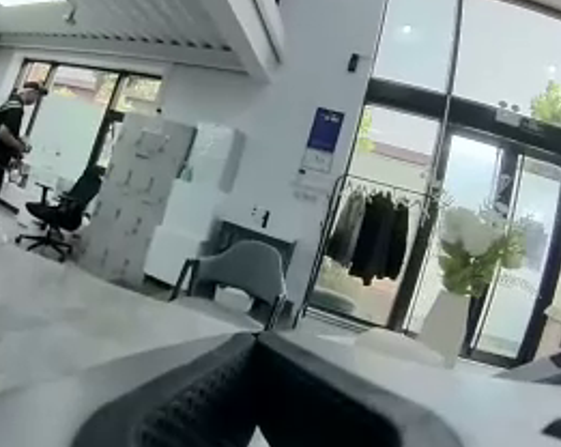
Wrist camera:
Question: More than 2 meters between the camera and the spot at (353, 76)?
a) Yes
b) No
Answer: a)

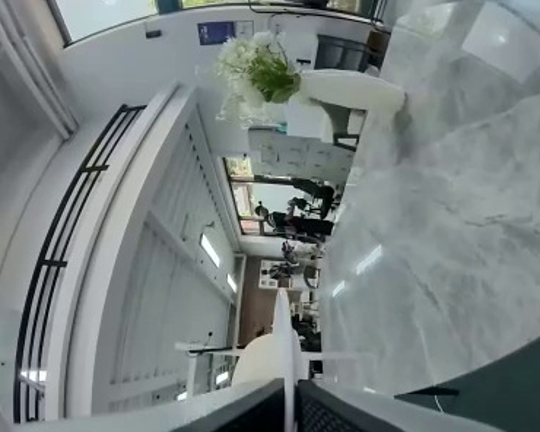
Question: More than 2 meters between the camera and the spot at (260, 140)?
a) No
b) Yes
Answer: b)

